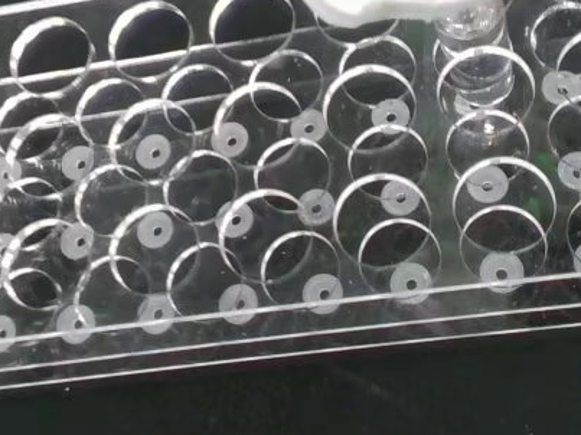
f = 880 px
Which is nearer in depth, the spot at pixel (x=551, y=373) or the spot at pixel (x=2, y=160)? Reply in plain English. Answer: The nearer one is the spot at pixel (x=551, y=373).
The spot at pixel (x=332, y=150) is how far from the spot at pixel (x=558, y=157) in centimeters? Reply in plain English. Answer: That's roughly 6.2cm.
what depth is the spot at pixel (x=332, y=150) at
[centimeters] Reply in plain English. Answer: Its depth is about 25.2cm.
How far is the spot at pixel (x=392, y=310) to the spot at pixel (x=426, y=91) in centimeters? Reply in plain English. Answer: It's about 6.3cm.
